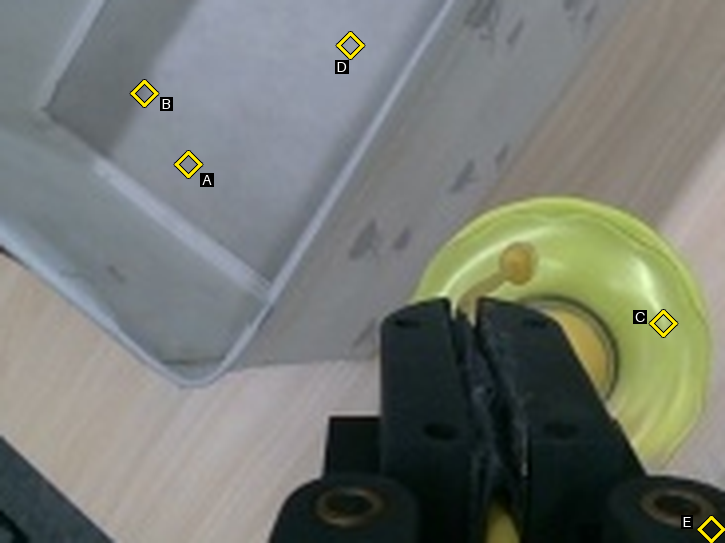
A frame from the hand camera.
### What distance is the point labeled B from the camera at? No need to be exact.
53 cm

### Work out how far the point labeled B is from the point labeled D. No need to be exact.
13 cm

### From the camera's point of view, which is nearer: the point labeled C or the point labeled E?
The point labeled E

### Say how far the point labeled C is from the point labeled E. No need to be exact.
10 cm

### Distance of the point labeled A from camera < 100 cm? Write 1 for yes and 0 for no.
1

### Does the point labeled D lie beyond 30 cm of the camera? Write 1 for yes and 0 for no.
1

